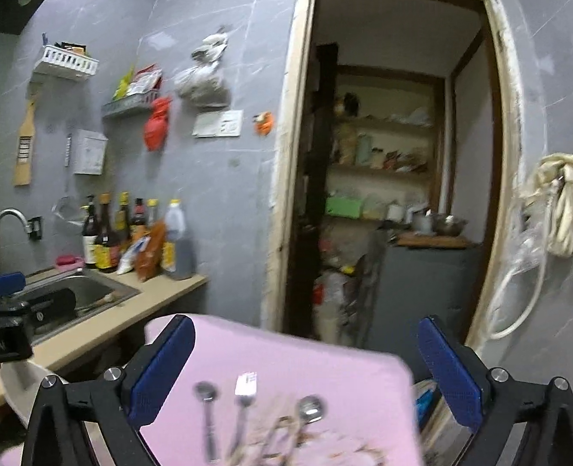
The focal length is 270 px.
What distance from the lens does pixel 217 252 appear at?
0.86 meters

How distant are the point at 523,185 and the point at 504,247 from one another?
20.3cm

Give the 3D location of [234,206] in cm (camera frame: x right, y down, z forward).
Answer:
(-16.4, -8.5, 82.4)

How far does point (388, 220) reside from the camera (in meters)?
1.85

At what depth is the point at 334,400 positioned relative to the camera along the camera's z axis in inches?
14.57

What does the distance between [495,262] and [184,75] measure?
1.16 meters

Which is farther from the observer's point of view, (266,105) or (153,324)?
(266,105)

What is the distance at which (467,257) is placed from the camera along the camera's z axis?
0.98 metres

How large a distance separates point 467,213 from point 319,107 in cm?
110.8

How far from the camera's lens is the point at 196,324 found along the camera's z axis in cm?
50.2

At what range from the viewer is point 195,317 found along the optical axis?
0.53 metres

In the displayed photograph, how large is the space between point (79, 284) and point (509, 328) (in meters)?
1.40

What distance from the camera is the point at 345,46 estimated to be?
172.9 centimetres

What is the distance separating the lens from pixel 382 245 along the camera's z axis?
1.11 m

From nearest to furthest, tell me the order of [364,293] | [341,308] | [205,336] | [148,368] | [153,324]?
1. [148,368]
2. [205,336]
3. [153,324]
4. [364,293]
5. [341,308]

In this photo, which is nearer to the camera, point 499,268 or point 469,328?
point 499,268

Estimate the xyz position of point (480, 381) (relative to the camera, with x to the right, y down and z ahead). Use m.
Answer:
(0.059, 0.045, 0.055)

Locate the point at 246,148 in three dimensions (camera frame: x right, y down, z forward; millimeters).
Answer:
(-125, -260, 786)

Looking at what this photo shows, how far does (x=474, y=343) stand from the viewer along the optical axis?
665 millimetres

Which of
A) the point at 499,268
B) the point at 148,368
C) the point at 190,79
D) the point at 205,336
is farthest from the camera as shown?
the point at 190,79

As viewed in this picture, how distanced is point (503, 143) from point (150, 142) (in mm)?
1188

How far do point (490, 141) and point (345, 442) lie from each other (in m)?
1.35
